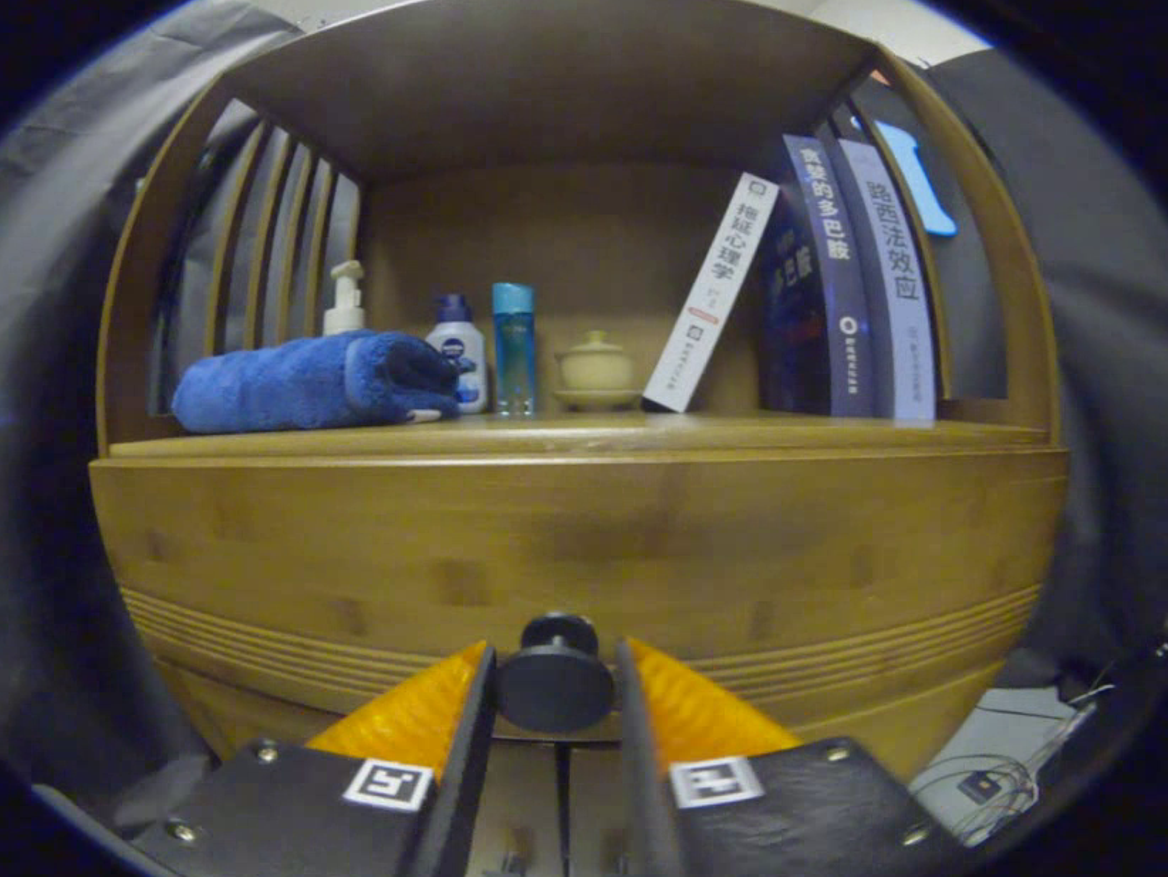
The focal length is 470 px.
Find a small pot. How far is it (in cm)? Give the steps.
Pixel: (594, 366)
Endpoints: (559, 360), (630, 360)
Apparent size = 630 - 559 = 71 px
Real size ~ 6.2 cm
Depth = focal length * real size / apparent size = 470 * 6.2 / 71 = 41.0 cm
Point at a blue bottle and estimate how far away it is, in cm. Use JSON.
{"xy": [513, 299], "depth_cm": 40.0}
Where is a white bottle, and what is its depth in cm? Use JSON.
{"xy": [456, 337], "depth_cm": 42.4}
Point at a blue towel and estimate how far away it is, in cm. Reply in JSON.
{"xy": [361, 377], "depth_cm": 21.7}
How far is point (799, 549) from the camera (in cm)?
15.2
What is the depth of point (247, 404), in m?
0.214
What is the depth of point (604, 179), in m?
0.458
